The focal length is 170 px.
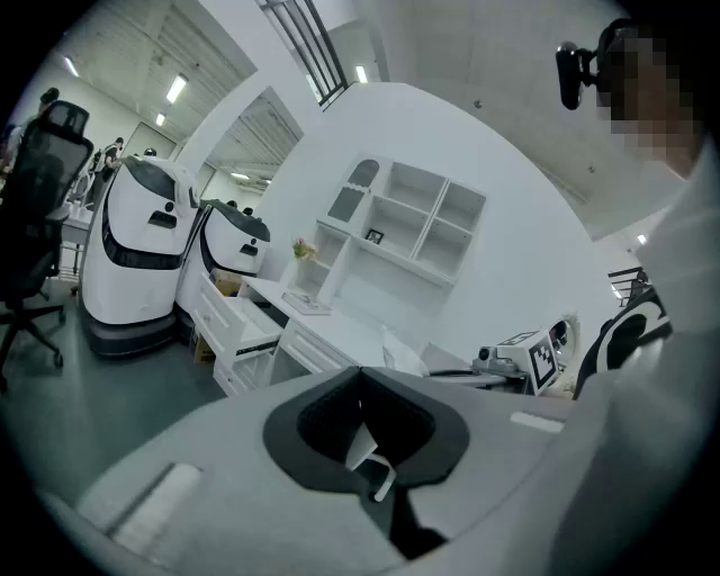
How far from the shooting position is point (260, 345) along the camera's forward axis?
641 millimetres

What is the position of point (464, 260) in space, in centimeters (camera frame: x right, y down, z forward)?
(61.3, -14.6, 89.8)

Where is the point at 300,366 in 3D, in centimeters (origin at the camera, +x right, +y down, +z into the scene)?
(-29.1, 40.3, 77.0)

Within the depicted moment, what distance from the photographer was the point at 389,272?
1255 mm

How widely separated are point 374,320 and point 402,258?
512mm

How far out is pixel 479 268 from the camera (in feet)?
3.231

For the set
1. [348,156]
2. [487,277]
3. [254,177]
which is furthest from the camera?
[254,177]

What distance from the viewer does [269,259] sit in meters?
1.570

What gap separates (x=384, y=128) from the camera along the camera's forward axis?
1380 mm

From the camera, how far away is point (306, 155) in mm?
1651

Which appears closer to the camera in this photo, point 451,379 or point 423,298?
point 451,379

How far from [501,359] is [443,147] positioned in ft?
5.707

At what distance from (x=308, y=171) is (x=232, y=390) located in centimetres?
205.0

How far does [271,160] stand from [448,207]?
4.122 metres

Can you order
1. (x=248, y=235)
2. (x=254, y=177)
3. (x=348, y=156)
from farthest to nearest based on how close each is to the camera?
(x=254, y=177), (x=348, y=156), (x=248, y=235)

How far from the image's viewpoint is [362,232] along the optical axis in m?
1.223

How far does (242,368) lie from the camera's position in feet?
2.515

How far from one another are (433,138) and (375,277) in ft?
4.646

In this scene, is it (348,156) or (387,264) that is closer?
(387,264)

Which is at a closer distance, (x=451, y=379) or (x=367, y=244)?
(x=451, y=379)

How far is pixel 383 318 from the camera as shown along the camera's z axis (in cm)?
122.7

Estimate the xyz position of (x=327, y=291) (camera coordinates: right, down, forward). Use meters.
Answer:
(-0.217, 0.046, 1.149)

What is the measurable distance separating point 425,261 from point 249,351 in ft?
3.863
